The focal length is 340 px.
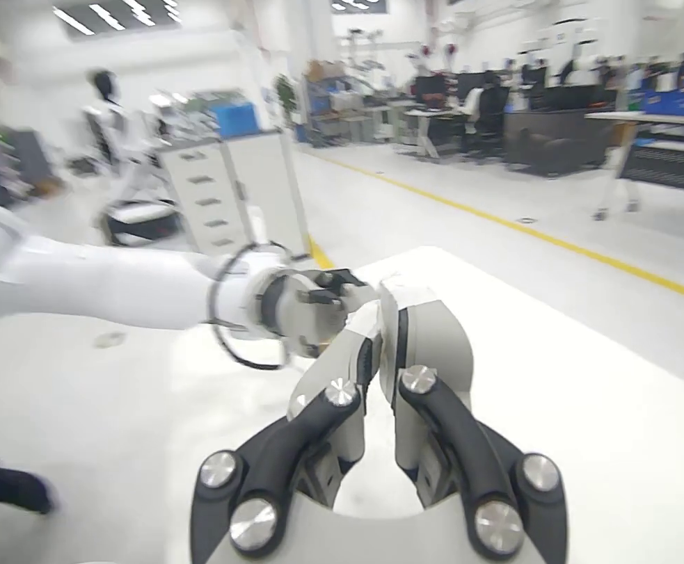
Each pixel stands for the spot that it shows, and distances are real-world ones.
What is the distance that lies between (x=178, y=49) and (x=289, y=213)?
550.3 centimetres

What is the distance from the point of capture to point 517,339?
477mm

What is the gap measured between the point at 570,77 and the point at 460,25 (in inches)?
140.23

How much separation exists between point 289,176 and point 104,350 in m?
1.47

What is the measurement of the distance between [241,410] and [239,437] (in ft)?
0.15

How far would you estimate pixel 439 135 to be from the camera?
486.4 cm

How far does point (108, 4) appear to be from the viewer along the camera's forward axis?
17.134 feet

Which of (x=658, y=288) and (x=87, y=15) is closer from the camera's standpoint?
(x=658, y=288)

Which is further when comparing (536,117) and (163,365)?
(536,117)

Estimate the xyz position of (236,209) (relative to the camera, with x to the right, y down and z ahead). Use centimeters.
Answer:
(-64.2, -45.0, 214.4)

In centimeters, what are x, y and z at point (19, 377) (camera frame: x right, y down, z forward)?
(-167.0, 48.8, 168.5)

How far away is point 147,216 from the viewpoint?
294.1 centimetres

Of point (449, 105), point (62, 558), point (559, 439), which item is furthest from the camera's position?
point (449, 105)

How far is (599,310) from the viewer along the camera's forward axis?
1550 mm

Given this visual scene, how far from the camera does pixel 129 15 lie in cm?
538.0

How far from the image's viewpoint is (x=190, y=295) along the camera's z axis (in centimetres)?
35.8

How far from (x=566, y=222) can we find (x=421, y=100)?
11.082 feet

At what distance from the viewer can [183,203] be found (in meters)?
2.03

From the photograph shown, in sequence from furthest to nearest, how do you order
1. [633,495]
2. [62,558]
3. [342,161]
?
[342,161], [62,558], [633,495]

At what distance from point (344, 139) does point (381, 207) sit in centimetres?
359.9

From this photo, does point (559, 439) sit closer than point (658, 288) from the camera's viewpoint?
Yes

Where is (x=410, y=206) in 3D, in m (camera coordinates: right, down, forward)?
(0.712, -0.754, 3.352)

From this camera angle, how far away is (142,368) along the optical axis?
1633 millimetres
